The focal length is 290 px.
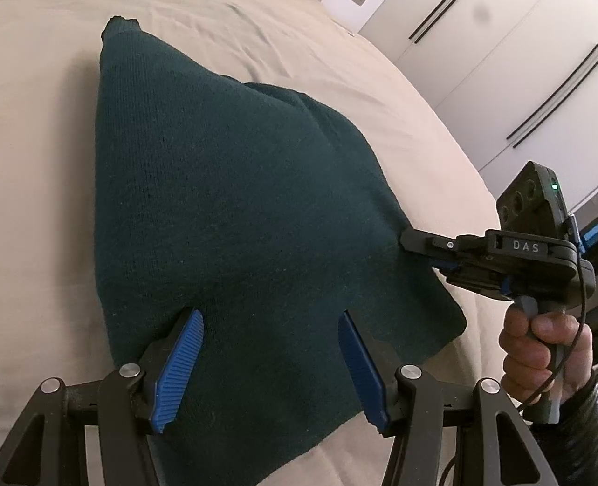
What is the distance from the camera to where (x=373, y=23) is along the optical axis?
1797mm

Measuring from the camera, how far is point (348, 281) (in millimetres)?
200

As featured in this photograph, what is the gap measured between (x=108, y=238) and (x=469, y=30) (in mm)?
2364

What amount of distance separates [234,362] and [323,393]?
0.06 meters

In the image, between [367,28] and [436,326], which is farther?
[367,28]

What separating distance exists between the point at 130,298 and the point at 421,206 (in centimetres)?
38.9

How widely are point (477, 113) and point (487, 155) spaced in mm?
289

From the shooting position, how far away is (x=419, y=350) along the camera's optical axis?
0.733 feet

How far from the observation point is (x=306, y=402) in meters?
0.14

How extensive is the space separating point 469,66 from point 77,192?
7.362ft

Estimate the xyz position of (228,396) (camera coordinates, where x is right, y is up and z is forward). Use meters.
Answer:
(-0.033, -0.074, 0.124)

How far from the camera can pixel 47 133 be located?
0.14 m

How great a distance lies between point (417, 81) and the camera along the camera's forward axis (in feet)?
5.78

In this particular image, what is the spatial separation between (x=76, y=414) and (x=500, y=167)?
7.061ft

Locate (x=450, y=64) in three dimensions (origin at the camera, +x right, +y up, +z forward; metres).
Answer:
(1.102, 1.245, 1.570)

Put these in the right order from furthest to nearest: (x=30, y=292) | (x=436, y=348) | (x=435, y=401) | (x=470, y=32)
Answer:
(x=470, y=32) > (x=436, y=348) > (x=30, y=292) > (x=435, y=401)

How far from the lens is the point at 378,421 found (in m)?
0.07

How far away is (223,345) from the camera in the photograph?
13.4 cm

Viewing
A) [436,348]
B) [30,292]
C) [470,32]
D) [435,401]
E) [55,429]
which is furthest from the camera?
[470,32]

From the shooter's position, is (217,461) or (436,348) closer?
(217,461)

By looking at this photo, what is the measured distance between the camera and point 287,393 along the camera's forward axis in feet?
0.46

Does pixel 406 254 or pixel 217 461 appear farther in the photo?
pixel 406 254

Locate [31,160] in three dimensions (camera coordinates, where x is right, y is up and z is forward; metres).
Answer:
(-0.179, 0.057, 0.128)
